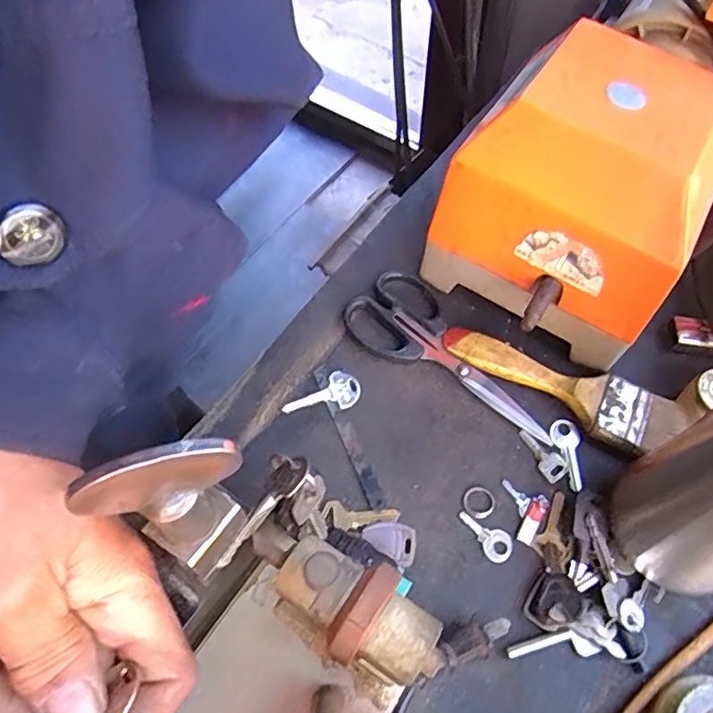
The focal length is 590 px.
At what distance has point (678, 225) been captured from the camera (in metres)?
0.299

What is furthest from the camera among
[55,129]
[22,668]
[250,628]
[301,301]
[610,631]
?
[301,301]

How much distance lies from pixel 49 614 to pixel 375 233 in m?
0.344

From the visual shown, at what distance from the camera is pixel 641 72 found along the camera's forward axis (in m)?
0.344

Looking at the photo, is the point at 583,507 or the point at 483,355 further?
the point at 483,355

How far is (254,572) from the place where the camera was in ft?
0.925

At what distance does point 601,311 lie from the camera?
36.5 cm

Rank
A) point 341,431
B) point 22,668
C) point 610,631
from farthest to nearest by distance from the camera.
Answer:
1. point 341,431
2. point 610,631
3. point 22,668

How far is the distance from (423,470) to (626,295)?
0.169 m

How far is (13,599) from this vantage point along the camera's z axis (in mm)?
195

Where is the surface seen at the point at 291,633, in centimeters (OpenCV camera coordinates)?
(-3.1, 13.6, 29.7)

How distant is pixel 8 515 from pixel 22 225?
92 mm

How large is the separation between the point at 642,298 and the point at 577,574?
173mm

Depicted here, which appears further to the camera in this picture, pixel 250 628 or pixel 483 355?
pixel 483 355

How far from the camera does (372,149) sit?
148.6 cm

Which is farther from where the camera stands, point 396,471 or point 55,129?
point 396,471

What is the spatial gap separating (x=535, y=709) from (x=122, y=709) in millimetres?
217

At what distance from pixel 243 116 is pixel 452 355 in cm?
20.8

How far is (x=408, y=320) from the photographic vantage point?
424mm

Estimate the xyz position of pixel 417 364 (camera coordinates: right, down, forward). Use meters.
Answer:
(0.045, 0.005, 0.415)

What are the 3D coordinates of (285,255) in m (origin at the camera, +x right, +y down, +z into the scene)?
(-0.162, -0.240, 1.400)

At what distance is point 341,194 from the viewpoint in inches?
58.91

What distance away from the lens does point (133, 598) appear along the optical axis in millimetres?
222
